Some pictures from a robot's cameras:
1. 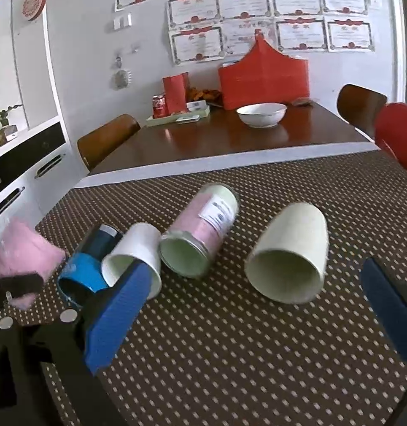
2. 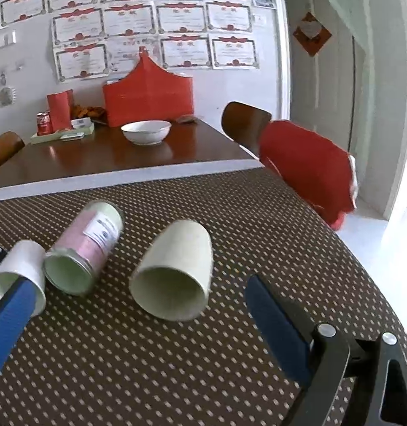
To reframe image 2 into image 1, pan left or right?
Left
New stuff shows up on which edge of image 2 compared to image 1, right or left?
Right
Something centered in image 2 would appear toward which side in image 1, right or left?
Right
